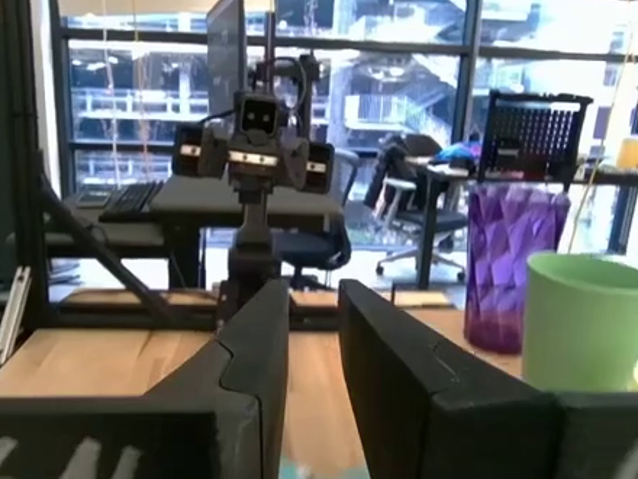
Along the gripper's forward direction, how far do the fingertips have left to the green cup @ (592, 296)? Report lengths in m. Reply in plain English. 0.168 metres.
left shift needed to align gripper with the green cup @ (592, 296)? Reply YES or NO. NO
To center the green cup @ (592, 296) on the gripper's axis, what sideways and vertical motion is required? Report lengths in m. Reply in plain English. It's 0.194 metres right and 0.098 metres down in the gripper's frame.
